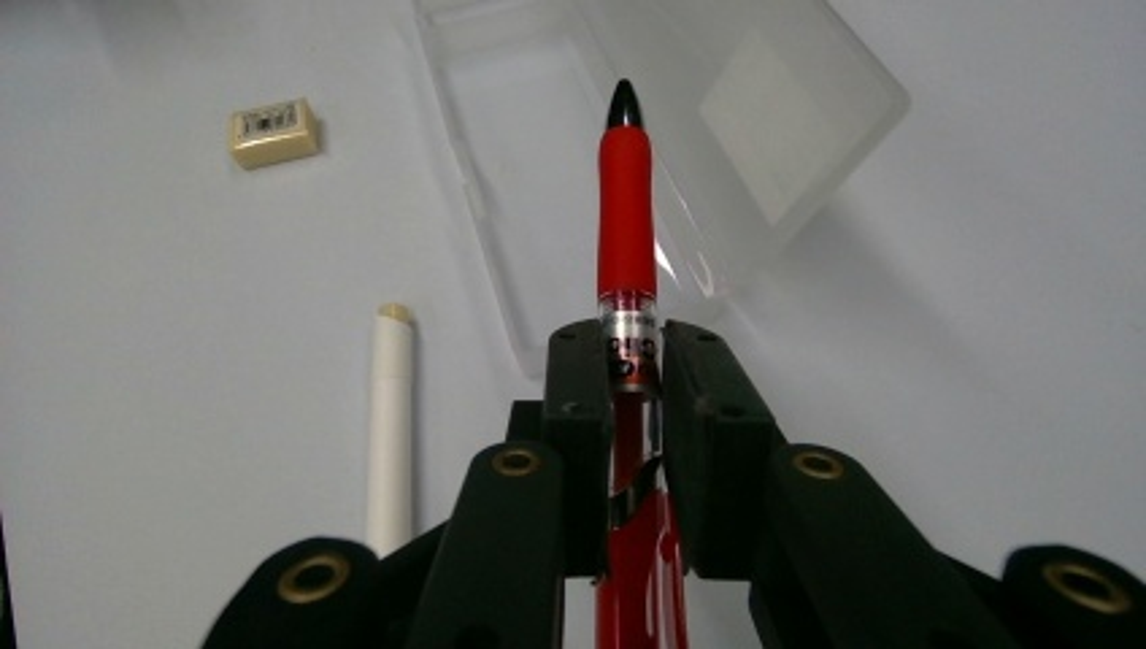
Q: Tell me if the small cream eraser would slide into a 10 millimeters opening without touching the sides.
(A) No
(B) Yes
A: (A) No
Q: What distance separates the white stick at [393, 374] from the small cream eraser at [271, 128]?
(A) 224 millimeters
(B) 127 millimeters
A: (B) 127 millimeters
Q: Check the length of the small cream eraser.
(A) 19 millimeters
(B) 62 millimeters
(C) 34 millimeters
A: (C) 34 millimeters
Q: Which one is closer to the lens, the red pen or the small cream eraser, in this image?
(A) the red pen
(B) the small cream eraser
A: (A) the red pen
